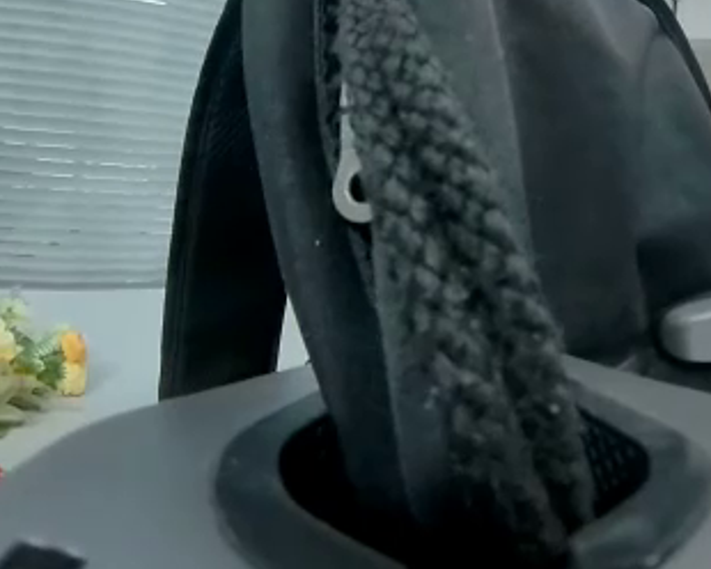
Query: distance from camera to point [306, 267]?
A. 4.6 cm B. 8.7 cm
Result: B
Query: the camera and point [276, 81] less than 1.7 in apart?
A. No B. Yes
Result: A
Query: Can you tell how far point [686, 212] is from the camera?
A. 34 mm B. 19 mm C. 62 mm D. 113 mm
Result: D
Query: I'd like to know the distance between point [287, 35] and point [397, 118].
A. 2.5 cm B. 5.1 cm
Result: B
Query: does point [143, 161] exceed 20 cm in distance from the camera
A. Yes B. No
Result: A
